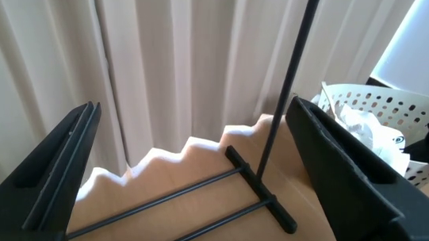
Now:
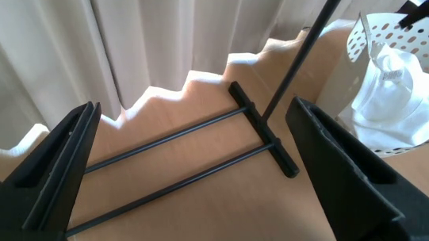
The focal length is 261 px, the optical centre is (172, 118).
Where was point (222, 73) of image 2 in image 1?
[219, 141]
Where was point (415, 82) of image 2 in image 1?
[374, 133]
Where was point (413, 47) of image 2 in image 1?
[377, 111]
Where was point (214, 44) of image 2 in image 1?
[209, 113]
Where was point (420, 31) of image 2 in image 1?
[378, 97]
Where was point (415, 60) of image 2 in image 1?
[373, 117]
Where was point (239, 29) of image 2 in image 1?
[230, 101]
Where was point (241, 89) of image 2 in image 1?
[236, 152]
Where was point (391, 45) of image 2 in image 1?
[359, 110]
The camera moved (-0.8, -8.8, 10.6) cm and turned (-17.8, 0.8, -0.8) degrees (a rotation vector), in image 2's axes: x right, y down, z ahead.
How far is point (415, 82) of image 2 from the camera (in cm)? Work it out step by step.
In image 1: (374, 133)
Lens distortion: too large to triangulate
Estimated depth ≈ 58.6 cm
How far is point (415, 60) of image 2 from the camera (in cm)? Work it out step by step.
In image 1: (373, 117)
Lens distortion: too large to triangulate
Estimated depth ≈ 64.3 cm
